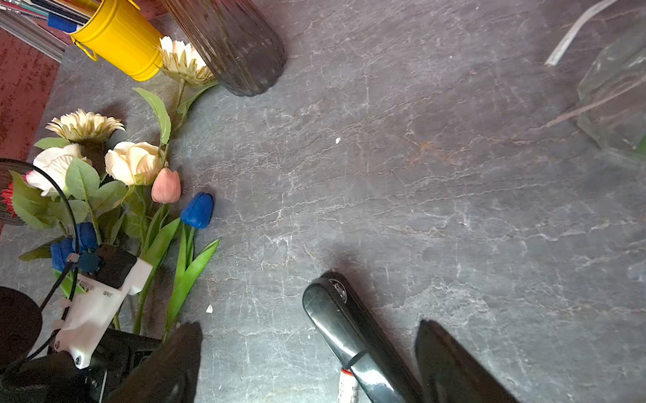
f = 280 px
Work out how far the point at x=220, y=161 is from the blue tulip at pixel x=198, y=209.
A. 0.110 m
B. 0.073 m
B.
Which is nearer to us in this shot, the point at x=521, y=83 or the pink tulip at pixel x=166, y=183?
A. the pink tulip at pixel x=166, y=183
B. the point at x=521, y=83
B.
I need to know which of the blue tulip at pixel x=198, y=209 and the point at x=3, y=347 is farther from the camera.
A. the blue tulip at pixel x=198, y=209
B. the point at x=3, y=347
A.
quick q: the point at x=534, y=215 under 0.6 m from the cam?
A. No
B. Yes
B.
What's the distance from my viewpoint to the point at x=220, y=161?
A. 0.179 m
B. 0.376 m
B.
